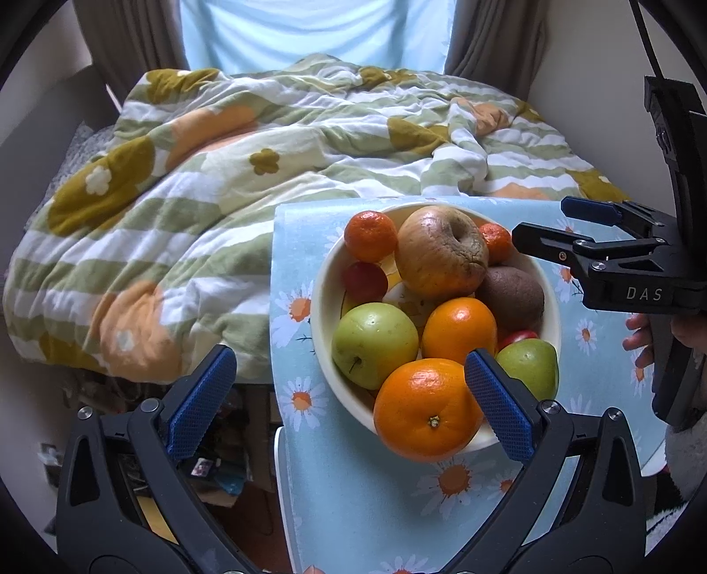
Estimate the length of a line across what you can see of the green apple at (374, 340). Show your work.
True size ≈ 5.2 cm
Opposite edges: (339, 369), (406, 315)
Size in pixels = √((406 − 339)² + (369 − 315)²) = 86 px
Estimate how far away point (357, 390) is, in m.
0.158
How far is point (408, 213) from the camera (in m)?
0.229
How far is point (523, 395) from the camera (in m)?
0.071
